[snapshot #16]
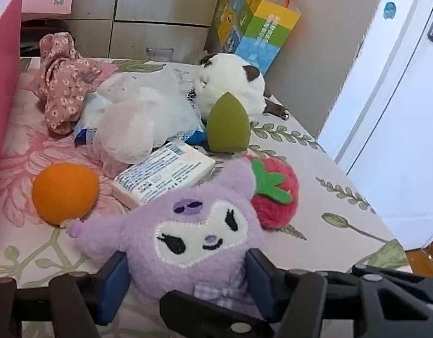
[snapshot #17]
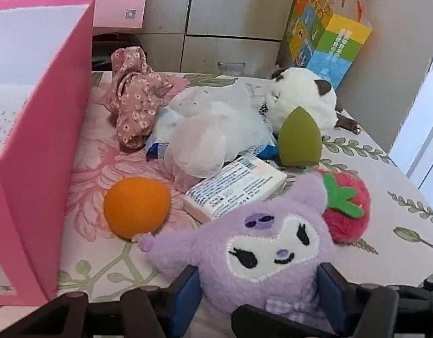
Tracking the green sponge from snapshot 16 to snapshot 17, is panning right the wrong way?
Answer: no
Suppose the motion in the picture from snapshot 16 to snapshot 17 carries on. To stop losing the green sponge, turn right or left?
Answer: right
